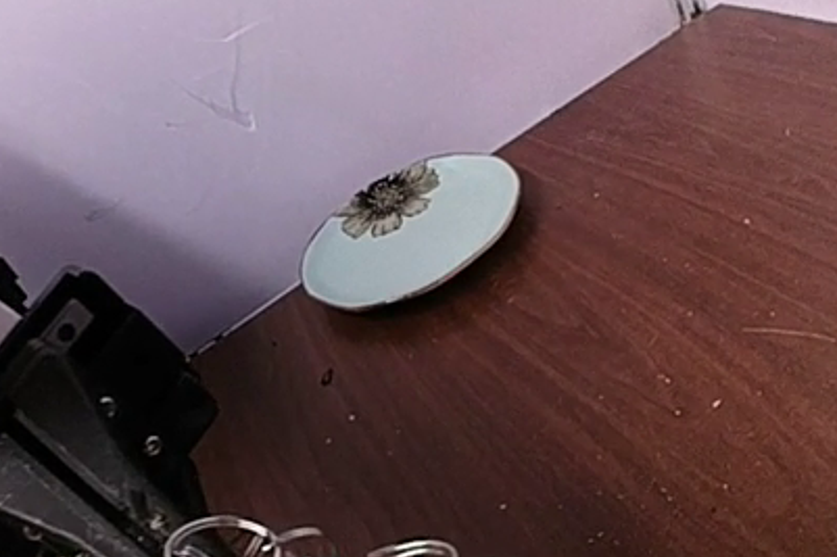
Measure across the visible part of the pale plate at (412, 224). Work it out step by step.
Actual size ≈ 19.9 cm
Edges: (303, 285), (519, 177)
Size in pixels = √((519 - 303)² + (285 - 177)²) = 241 px
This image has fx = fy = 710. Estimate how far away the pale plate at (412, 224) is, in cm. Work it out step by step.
Distance = focal length × actual size / size in pixels = 710 × 19.9 / 241 = 58.6 cm
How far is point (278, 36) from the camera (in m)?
0.62
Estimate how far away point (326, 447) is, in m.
0.46
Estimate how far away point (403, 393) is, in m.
0.46
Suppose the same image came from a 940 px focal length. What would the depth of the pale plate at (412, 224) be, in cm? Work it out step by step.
Distance = focal length × actual size / size in pixels = 940 × 19.9 / 241 = 77.6 cm
